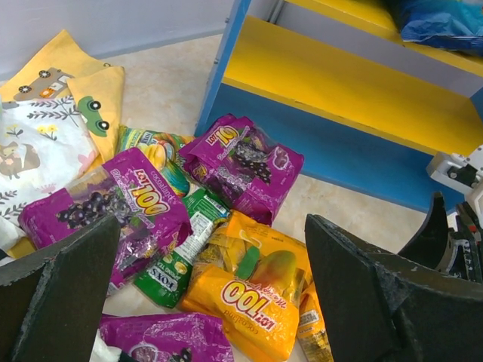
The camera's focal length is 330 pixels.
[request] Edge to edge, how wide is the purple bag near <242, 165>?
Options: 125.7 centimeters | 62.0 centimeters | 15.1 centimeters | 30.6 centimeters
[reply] 15.1 centimeters
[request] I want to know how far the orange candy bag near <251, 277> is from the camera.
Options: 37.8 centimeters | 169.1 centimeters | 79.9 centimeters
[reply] 37.8 centimeters
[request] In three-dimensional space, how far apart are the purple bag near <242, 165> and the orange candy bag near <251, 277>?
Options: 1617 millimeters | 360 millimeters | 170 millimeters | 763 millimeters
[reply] 170 millimeters
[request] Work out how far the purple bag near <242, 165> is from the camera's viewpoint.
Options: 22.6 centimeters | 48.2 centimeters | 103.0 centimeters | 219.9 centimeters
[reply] 48.2 centimeters
